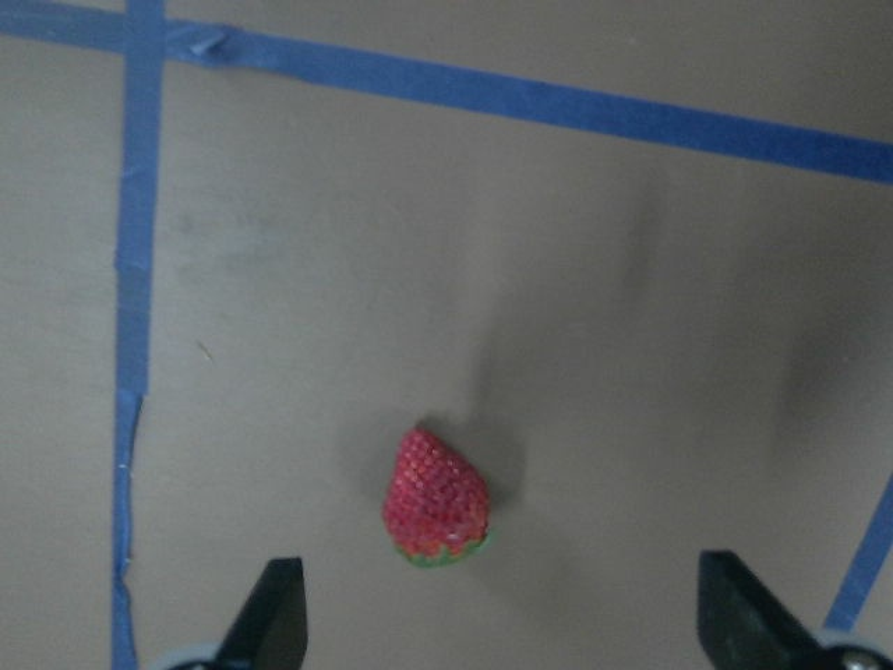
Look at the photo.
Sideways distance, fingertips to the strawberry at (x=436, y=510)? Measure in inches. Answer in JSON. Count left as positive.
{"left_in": 0.6}
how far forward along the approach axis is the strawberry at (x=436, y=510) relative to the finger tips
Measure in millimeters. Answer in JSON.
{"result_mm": 18}
